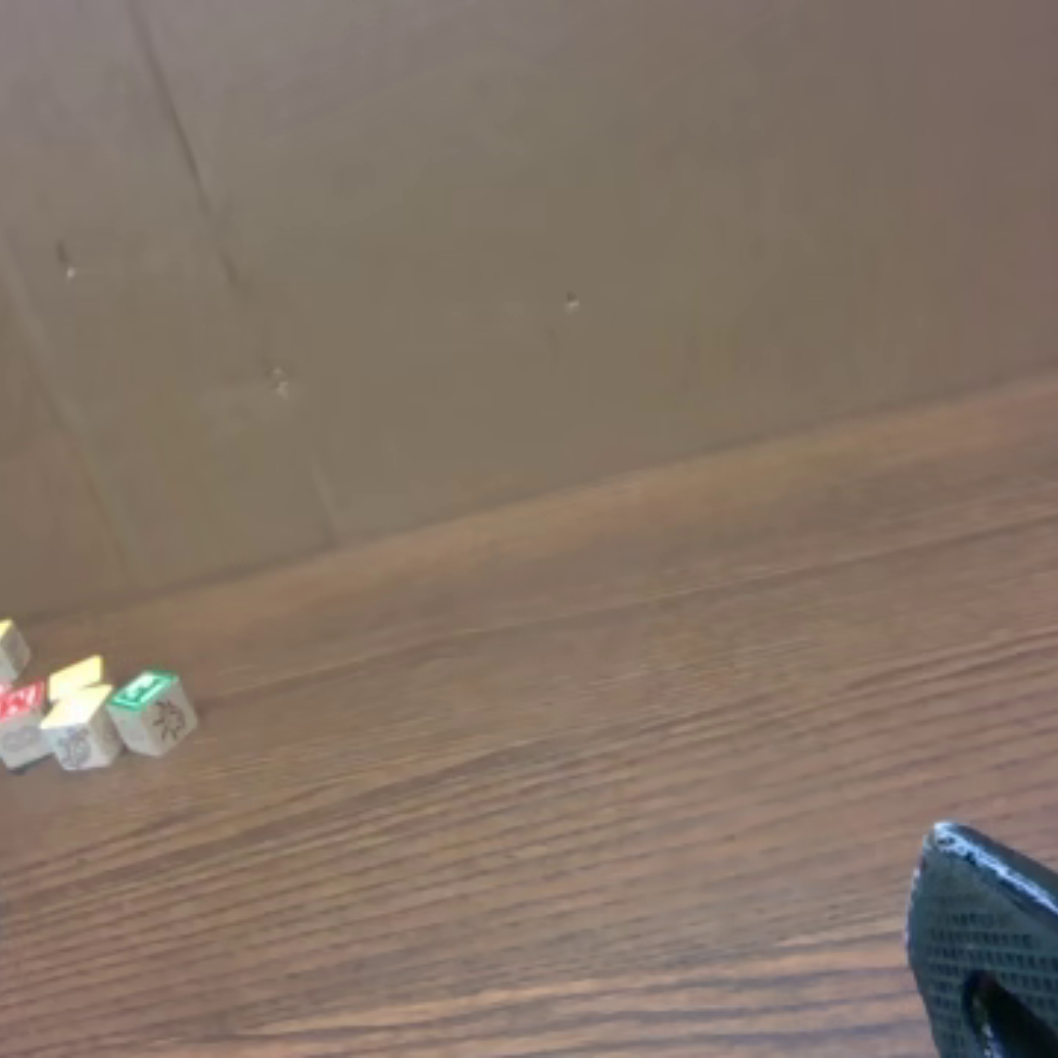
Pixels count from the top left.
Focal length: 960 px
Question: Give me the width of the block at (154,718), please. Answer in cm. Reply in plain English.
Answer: The real-world width of the block at (154,718) is close to 3.8 cm.

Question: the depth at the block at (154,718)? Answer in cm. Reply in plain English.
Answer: From the lens, the block at (154,718) is about 48.2 cm away.

